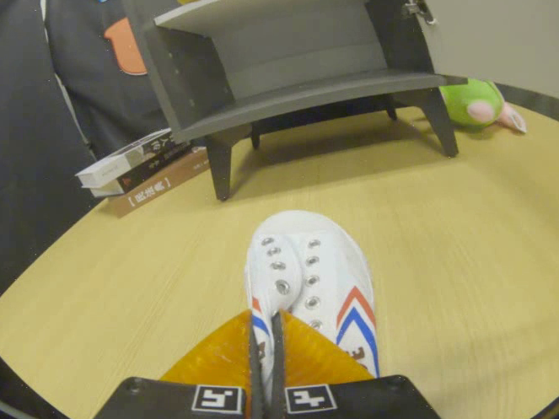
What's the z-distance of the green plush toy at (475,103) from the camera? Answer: 34.3 centimeters
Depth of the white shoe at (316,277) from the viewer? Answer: 16.7 centimeters
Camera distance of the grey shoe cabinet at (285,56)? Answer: 47.6 centimeters
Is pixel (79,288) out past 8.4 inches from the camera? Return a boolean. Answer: true
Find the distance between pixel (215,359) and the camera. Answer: 9.4 centimeters
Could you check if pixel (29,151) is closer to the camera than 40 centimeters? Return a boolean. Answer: false
